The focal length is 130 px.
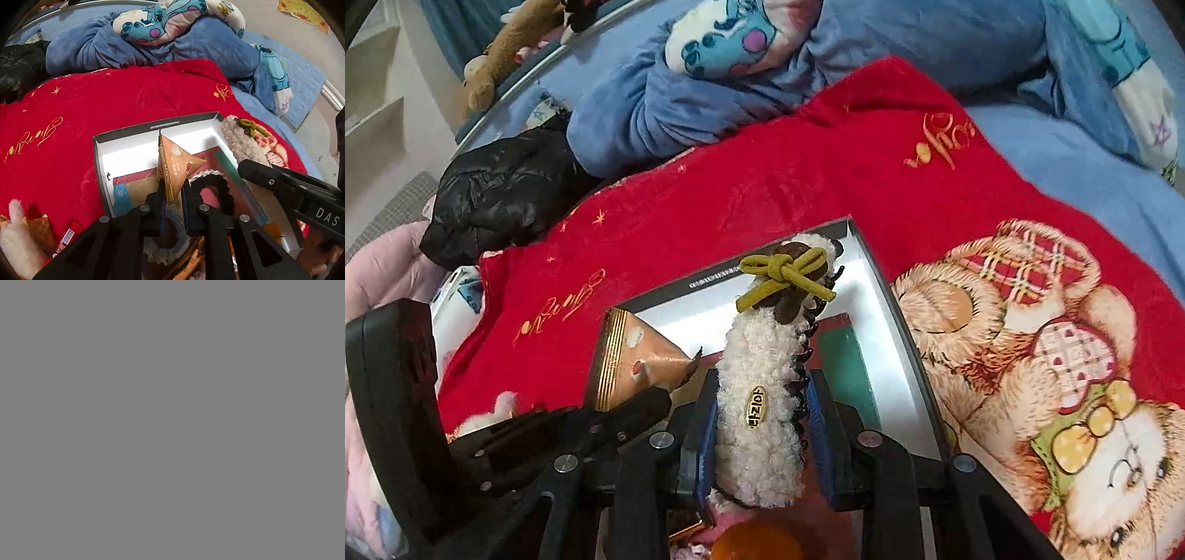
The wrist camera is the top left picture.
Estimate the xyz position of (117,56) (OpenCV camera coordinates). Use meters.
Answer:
(-0.188, -0.315, 0.342)

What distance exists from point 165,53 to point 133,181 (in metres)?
0.477

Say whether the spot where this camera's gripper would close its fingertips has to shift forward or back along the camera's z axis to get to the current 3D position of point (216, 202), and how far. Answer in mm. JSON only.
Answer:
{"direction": "forward", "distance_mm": 22}

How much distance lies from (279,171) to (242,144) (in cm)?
5.1

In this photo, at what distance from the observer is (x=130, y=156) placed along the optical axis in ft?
0.553

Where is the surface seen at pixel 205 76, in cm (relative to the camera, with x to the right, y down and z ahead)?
(10.3, -22.9, 37.0)

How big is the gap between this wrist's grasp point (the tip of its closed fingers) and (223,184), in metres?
0.083

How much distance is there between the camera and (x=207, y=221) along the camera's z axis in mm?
67

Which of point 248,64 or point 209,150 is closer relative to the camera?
point 209,150

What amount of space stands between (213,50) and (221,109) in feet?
0.800

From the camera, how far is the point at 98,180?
0.375ft

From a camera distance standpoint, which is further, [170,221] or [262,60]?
[262,60]

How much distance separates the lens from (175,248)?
102 millimetres

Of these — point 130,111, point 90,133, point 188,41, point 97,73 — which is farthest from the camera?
point 188,41

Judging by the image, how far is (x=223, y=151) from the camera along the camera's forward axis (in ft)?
0.697

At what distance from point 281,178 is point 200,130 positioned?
165mm

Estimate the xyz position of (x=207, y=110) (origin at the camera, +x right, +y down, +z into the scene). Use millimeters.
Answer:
(78, -85, 285)

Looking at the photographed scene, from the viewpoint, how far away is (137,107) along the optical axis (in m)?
0.254

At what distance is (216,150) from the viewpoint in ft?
0.692

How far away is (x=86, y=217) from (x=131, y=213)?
98mm

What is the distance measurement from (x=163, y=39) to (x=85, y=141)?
0.441 m

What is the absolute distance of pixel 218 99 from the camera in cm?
33.3

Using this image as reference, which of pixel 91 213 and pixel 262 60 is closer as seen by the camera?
pixel 91 213

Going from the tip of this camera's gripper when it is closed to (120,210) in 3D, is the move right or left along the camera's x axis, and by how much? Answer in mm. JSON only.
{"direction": "left", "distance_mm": 58}

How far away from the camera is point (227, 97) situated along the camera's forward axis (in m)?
0.349

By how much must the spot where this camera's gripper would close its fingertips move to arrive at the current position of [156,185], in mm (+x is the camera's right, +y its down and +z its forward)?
(-20, 11, 24)

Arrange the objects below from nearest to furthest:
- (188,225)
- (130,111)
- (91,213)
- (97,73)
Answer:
(188,225)
(91,213)
(130,111)
(97,73)
